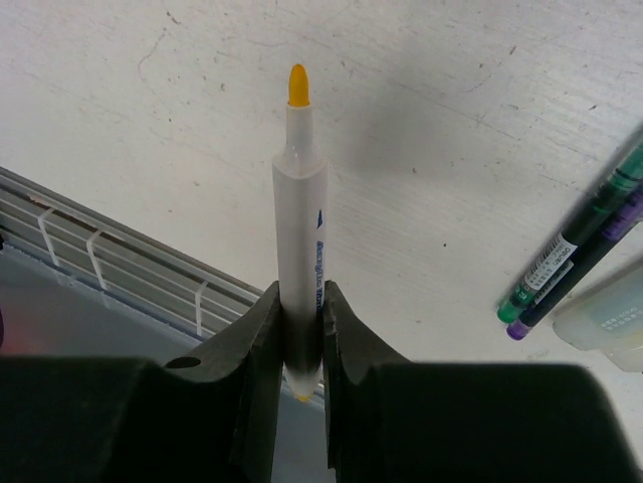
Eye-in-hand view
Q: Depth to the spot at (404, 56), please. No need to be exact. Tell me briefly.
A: 15 centimeters, roughly.
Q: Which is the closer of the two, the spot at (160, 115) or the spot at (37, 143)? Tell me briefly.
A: The spot at (160, 115) is the nearer one.
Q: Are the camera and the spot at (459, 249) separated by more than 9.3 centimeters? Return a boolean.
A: True
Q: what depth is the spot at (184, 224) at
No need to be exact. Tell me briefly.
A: Close to 26 centimeters.
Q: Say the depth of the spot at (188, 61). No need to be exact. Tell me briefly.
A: 18 centimeters or so.
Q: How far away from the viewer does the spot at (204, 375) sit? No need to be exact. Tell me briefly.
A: I'd estimate 7 centimeters.
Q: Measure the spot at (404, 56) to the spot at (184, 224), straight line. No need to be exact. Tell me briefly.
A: Roughly 17 centimeters in a straight line.
